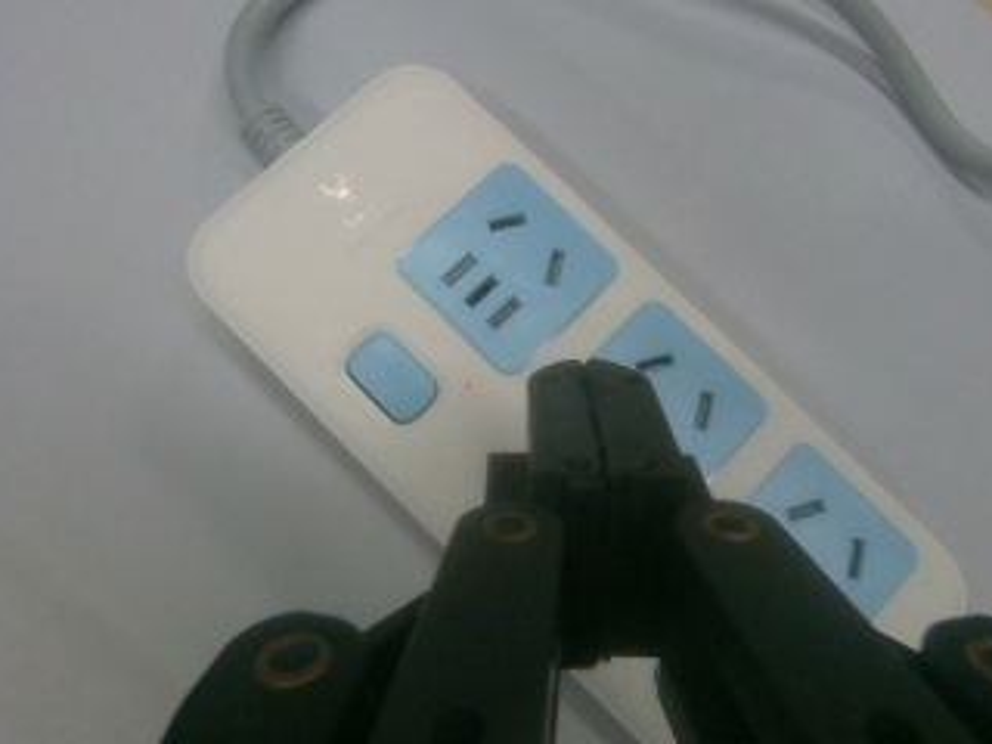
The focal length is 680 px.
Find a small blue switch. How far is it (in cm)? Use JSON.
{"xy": [385, 367], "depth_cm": 13.2}
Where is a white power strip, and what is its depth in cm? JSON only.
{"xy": [410, 271], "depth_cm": 13.6}
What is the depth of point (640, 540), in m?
0.079
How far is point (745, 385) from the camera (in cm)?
13.7
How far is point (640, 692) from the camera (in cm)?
10.6
